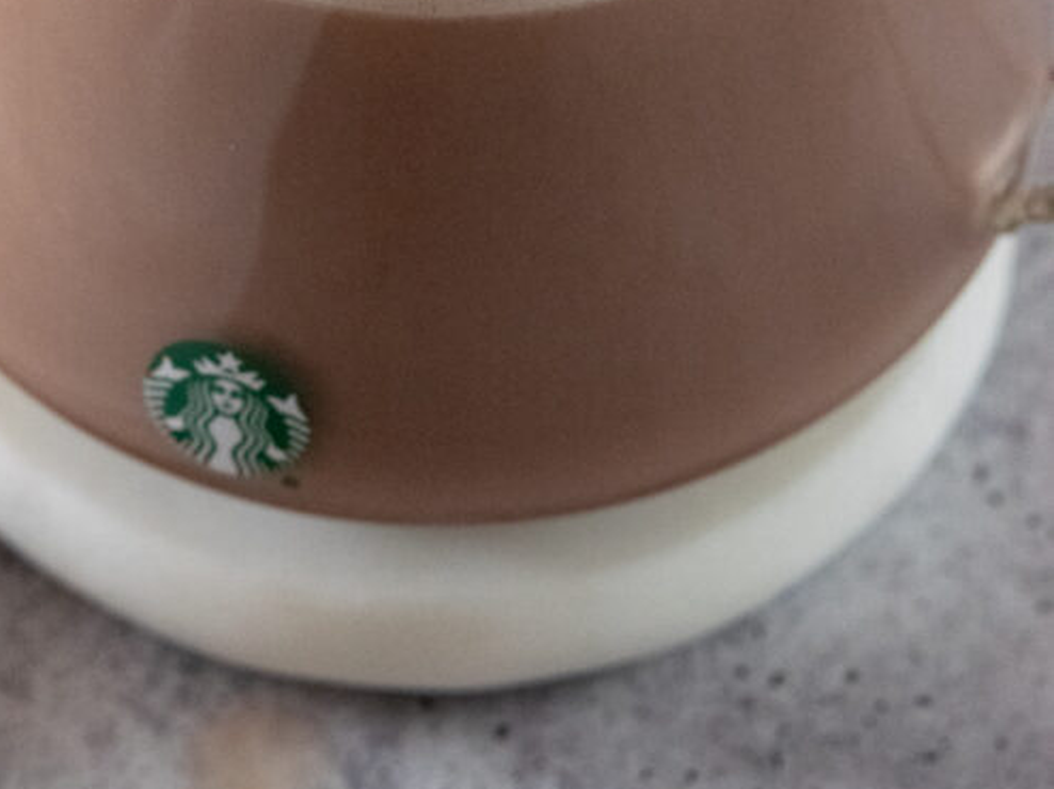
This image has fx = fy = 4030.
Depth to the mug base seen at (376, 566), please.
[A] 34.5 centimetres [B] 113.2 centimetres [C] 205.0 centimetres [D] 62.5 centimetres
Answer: A
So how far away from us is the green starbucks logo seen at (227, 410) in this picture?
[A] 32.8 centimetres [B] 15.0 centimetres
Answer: A
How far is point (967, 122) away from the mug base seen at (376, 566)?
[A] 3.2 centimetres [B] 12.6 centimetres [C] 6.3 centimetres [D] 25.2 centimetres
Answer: C
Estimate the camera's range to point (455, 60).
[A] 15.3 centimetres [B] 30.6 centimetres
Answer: B
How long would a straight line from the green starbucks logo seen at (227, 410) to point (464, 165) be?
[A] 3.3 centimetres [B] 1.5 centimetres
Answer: A
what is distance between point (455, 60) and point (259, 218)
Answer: 2.3 centimetres
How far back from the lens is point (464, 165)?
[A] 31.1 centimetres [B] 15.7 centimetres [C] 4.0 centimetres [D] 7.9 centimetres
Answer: A
